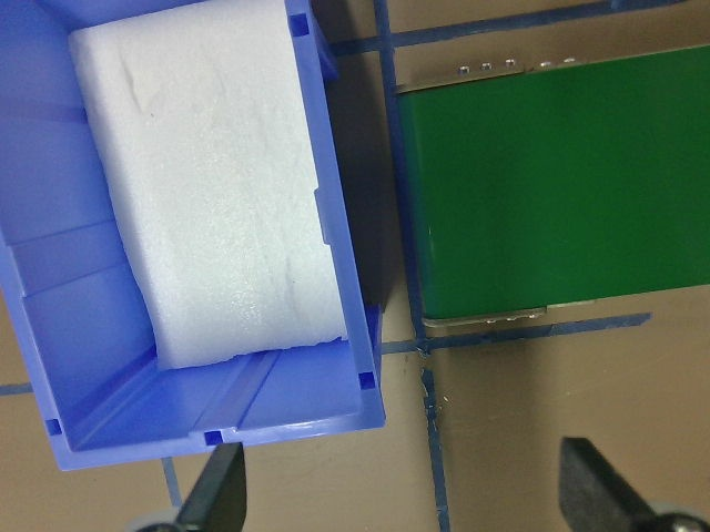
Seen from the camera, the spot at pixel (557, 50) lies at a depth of 38 centimetres.
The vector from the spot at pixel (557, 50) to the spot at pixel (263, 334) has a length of 30 centimetres.
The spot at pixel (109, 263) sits 37 centimetres from the camera.
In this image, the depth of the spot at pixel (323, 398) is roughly 32 centimetres.
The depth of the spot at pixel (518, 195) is 33 centimetres.
